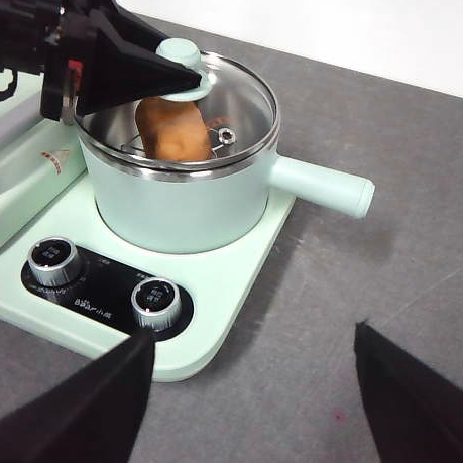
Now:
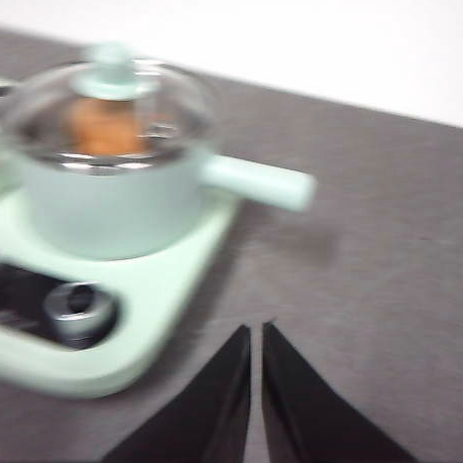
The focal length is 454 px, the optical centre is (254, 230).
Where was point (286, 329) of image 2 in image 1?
[340, 327]
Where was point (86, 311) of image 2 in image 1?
[161, 304]
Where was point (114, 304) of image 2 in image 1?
[184, 297]
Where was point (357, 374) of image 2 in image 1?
hidden
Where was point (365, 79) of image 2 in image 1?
[430, 61]
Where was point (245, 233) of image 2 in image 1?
[301, 225]
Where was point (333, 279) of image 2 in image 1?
[387, 279]
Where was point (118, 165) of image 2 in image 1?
[192, 172]
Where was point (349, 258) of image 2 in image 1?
[404, 257]
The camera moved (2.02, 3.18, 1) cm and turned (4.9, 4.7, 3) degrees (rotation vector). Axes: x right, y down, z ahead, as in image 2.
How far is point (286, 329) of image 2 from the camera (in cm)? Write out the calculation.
Match in image 1: (340, 327)
Lens distortion: small
With the camera's turn undone = (340, 327) rotated by (-4.9, -4.7, -3) degrees = (309, 363)
Disparity in y = 363 - 329 = 34 px
Pixels from centre = 363 - 230 = 133 px
Depth = (focal length * move down - pixels from centre * move ahead) / disparity = (454 * 3.18 - 133 * 1) / 34 = (1443.72 - 133) / 34 = 1310.72 / 34 = 38.6 cm
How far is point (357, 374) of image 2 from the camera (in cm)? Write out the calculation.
Match in image 1: hidden, so can't triangulate
Estimated depth ~ 36.2 cm
